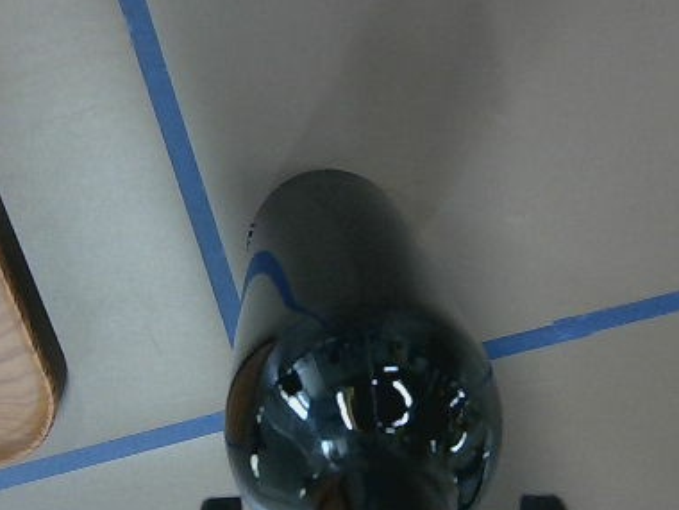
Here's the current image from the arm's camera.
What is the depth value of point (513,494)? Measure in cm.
Roughly 40.7 cm from the viewpoint.

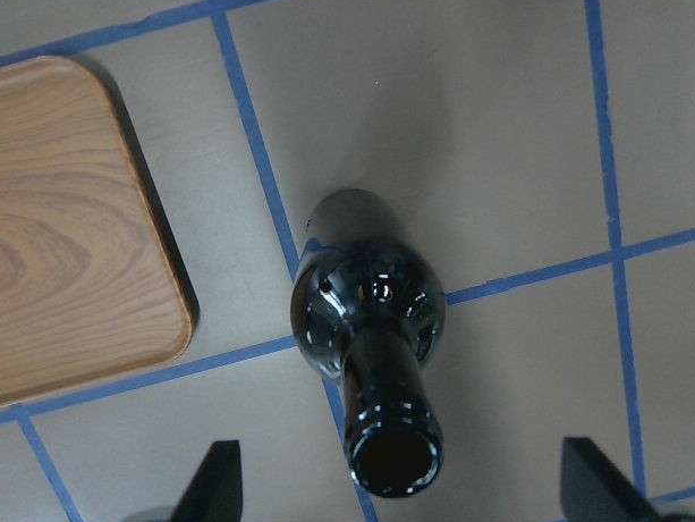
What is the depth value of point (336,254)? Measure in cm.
Roughly 23.4 cm from the viewpoint.

